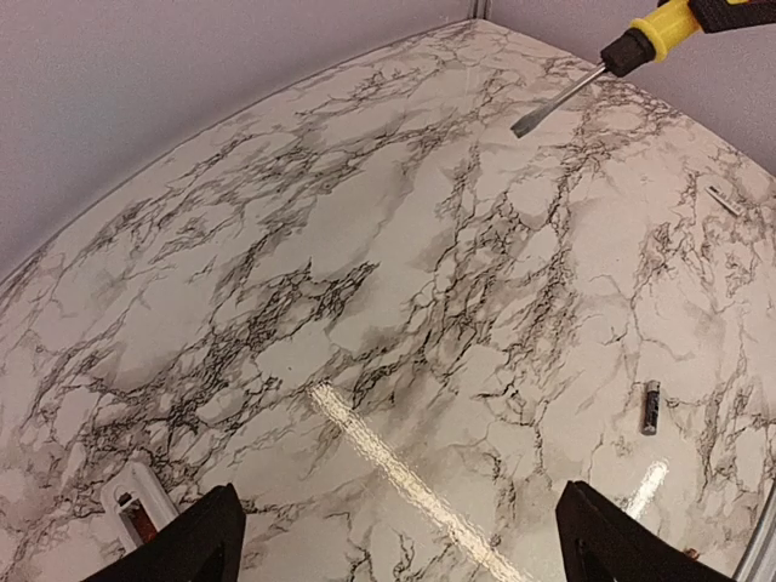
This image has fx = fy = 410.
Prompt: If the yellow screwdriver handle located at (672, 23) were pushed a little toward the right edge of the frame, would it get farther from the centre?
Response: yes

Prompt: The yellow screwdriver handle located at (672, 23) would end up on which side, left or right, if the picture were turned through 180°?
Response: left

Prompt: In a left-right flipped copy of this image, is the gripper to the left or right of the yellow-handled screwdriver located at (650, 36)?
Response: right

